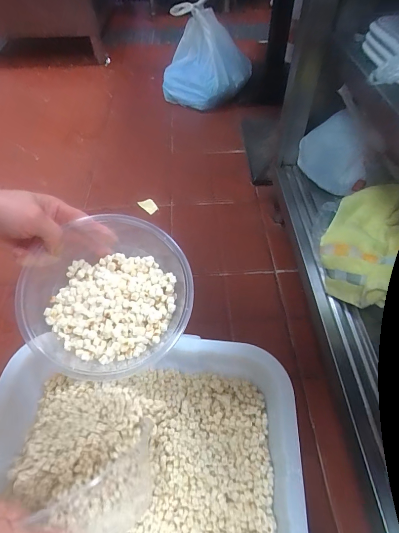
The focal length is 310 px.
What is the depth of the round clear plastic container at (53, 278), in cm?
32.5
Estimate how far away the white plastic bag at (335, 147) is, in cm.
74.8
